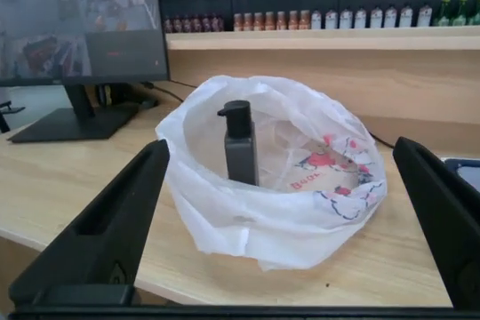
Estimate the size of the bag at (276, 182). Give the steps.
Physical size ≈ 25.5 cm
Opposite edges: (195, 89), (335, 250)
Apparent size = sqrt((335 - 195)^2 + (250 - 89)^2) = 213 px
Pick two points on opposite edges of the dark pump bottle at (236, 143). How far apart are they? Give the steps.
Physical size ≈ 3.7 cm
Opposite edges: (224, 146), (255, 141)
Apparent size = sqrt((255 - 224)^2 + (146 - 141)^2) = 31 px
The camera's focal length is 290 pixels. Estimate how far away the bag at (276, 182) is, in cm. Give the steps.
Distance from the camera = focal length * physical size / apparent size = 290 * 25.5 / 213 = 34.7 cm
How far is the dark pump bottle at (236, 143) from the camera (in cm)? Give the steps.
Distance from the camera = focal length * physical size / apparent size = 290 * 3.7 / 31 = 34.6 cm
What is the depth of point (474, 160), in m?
0.325
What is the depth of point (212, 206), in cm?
31.9
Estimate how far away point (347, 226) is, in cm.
32.1
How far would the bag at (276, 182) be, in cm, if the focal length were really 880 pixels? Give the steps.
Distance from the camera = focal length * physical size / apparent size = 880 * 25.5 / 213 = 105.4 cm
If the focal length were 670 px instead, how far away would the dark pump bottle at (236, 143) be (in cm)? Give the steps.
Distance from the camera = focal length * physical size / apparent size = 670 * 3.7 / 31 = 80.0 cm
